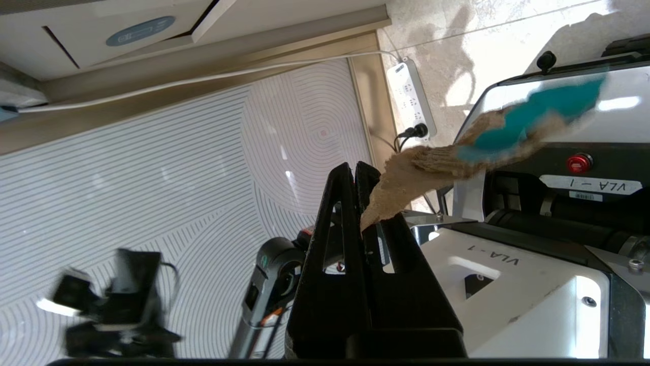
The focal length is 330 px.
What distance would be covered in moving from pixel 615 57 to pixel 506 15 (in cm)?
35.0

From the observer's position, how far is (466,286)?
1.381ft

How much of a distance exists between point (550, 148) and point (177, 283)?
851 mm

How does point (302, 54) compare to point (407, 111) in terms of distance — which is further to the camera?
point (407, 111)

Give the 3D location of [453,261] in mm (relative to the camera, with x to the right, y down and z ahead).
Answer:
(147, 89, 381)

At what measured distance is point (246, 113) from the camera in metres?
0.864

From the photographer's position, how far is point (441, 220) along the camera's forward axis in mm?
475

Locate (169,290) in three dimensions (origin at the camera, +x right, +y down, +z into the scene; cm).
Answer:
(-40.2, 26.8, 83.2)

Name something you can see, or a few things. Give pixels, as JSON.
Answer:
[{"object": "trash scrap", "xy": [472, 152]}]

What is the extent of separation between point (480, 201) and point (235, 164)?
59.3cm

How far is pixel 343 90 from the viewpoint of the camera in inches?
40.30

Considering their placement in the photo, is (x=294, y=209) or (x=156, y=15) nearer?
(x=156, y=15)

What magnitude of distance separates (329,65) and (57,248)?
82.3 centimetres

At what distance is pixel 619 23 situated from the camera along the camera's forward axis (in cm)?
54.3

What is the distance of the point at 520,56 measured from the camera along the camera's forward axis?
691 millimetres

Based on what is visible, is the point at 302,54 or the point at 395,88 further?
the point at 395,88

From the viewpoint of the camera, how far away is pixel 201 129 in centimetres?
80.6

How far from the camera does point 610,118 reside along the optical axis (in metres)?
0.397
